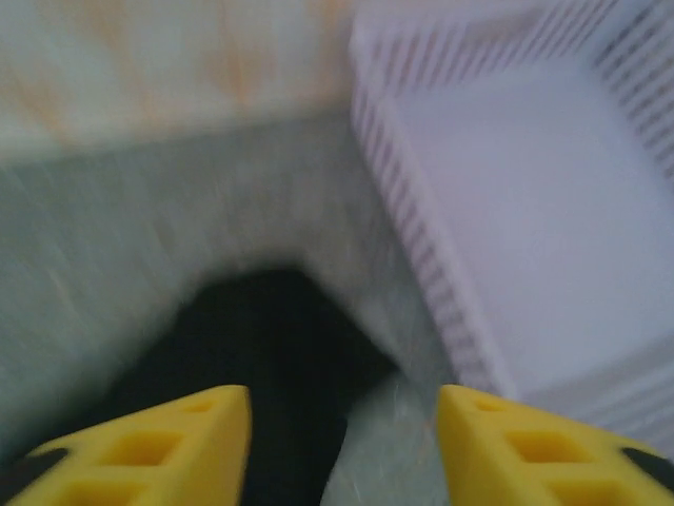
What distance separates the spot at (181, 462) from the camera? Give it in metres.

0.061 metres

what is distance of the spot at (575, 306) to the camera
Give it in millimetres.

310 millimetres

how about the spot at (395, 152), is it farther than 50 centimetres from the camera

no

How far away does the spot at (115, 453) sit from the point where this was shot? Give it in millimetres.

67 millimetres

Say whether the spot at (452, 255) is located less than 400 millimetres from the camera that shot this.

yes

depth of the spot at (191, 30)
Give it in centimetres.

26.4 centimetres

